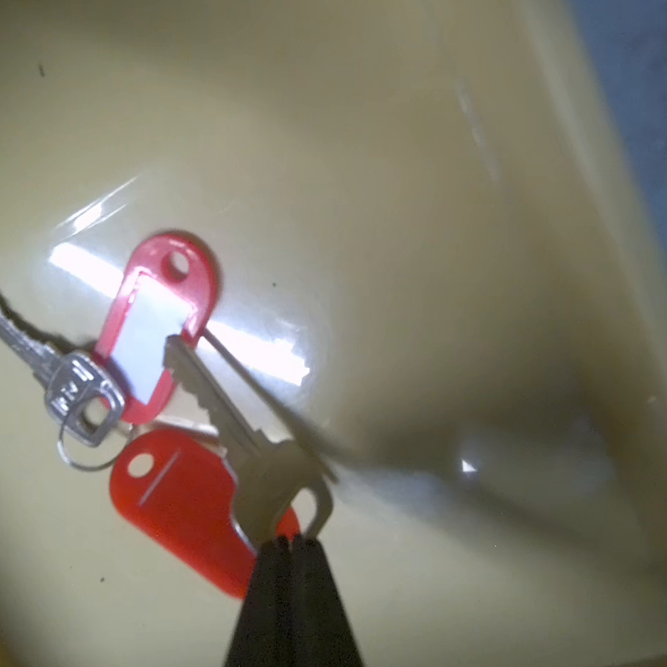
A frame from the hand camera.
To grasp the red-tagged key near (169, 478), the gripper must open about 2.5 centimetres.
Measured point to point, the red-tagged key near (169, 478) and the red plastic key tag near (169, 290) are 4.5 centimetres apart.
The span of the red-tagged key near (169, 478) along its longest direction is 3.7 centimetres.
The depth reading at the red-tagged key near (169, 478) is 12.3 centimetres.
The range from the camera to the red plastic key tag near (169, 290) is 11.6 centimetres.
